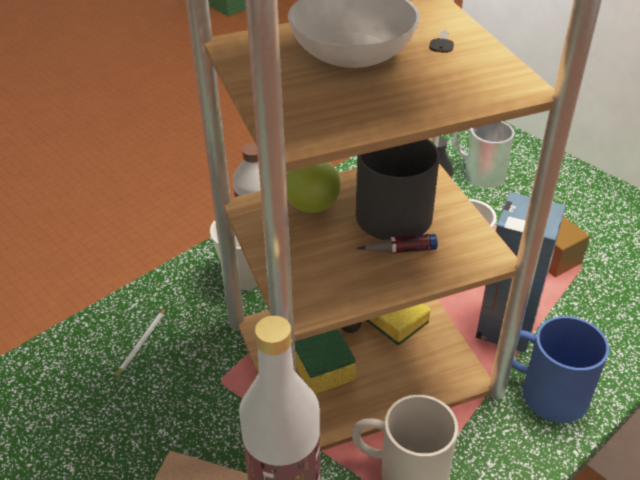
<question>Camera-to-bowl @ (353, 29) range? Measure in centimeters. Number only.</question>
<answer>77.2</answer>
<question>So how far is the bowl @ (353, 29) from the mug @ (416, 434)? Measure in centimeters. Number only.</question>
<answer>46.2</answer>
<question>The mug @ (416, 434) is how far from the camera? Measure in centimeters. Number only.</question>
<answer>89.8</answer>
<question>Is the key @ (442, 43) set back farther from the camera than the pencil @ (139, 344)? Write 1 for yes and 0 for no.</question>
<answer>0</answer>
<question>For this image, determine the depth of pixel (539, 109). Measure in centimeters. Number only.</question>
<answer>68.2</answer>
<question>Compare the depth of pixel (434, 321) and pixel (203, 225). Which is farther?</question>
<answer>pixel (203, 225)</answer>
<question>Which sits closer to the camera, pixel (34, 206) or pixel (412, 355), in this frame?</question>
<answer>pixel (412, 355)</answer>
<question>Which is further into the scene, pixel (145, 133) or pixel (635, 392)?</question>
<answer>pixel (145, 133)</answer>
